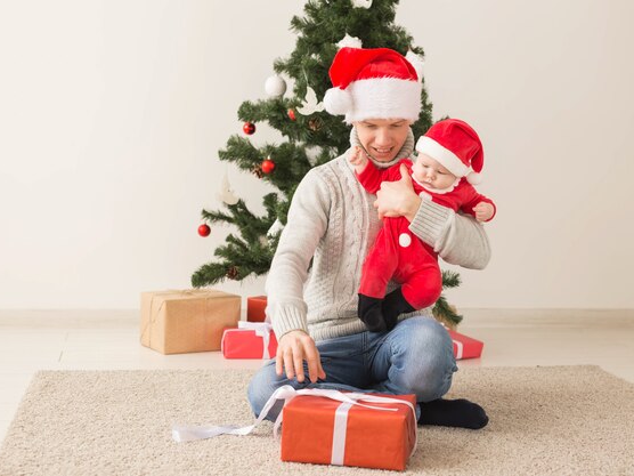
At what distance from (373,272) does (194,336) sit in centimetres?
107

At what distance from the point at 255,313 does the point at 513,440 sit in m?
1.27

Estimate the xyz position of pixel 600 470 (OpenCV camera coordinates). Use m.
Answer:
(0.50, 0.41, 1.60)

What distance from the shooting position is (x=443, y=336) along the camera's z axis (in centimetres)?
178

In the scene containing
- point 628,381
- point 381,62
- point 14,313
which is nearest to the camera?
point 381,62

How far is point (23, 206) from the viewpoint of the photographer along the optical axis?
3036 mm

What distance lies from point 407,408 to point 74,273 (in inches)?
71.5

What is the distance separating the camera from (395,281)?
1.86 m

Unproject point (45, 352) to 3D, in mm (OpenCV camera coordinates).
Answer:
(-797, 334, 2646)

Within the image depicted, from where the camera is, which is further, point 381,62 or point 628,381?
point 628,381

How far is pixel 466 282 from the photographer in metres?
3.34

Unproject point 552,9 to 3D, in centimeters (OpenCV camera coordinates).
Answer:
(87, -84, 332)

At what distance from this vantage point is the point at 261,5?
313 cm

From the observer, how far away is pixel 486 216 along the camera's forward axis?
6.03 ft

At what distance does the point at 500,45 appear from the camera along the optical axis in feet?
10.8

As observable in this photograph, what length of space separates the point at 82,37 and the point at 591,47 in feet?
6.07

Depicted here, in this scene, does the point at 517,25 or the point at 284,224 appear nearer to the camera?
the point at 284,224

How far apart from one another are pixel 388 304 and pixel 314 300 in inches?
6.5

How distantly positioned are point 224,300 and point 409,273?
105 cm

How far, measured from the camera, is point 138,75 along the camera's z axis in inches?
121

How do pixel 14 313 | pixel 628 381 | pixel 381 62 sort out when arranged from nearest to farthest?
pixel 381 62, pixel 628 381, pixel 14 313

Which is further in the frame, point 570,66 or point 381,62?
point 570,66

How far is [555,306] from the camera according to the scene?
341 centimetres
